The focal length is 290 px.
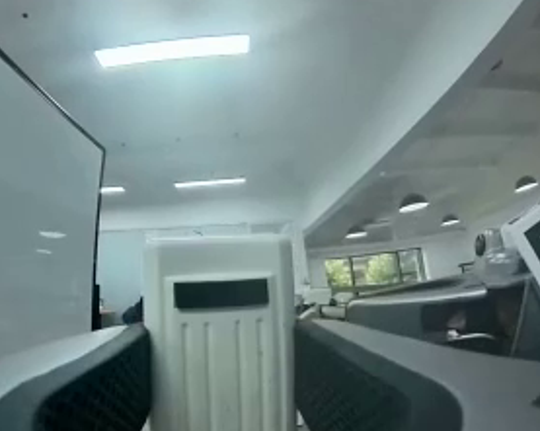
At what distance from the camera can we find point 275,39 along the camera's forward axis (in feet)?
9.35

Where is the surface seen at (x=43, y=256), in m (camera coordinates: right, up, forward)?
(-0.679, -0.143, 0.731)

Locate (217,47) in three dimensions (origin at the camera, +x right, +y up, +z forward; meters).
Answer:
(-0.363, 1.269, 1.979)

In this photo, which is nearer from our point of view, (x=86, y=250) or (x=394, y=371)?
(x=394, y=371)

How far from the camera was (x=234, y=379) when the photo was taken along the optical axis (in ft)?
0.33

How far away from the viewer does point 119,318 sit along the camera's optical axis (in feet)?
16.11

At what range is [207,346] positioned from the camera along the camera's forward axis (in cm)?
9.8

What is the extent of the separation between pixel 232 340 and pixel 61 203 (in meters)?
1.00

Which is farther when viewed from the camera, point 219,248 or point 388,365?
point 219,248

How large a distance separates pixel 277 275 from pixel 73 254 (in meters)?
1.04

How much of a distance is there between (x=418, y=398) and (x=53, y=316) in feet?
3.37

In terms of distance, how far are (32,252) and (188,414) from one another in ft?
2.89

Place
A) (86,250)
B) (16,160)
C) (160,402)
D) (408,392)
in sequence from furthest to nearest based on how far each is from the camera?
(86,250), (16,160), (160,402), (408,392)

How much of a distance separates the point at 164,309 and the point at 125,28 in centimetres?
329.2

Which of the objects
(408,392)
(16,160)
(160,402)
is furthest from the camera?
(16,160)

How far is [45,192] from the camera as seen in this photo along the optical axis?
751 mm

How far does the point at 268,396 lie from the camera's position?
10.1 centimetres

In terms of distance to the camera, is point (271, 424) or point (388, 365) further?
point (271, 424)

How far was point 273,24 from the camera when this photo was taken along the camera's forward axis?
263.8cm

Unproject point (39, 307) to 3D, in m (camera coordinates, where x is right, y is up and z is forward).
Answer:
(-0.664, -0.294, 0.693)

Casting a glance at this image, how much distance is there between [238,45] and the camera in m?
1.97

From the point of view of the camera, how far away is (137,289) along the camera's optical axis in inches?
204.32

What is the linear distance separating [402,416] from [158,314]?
78 millimetres
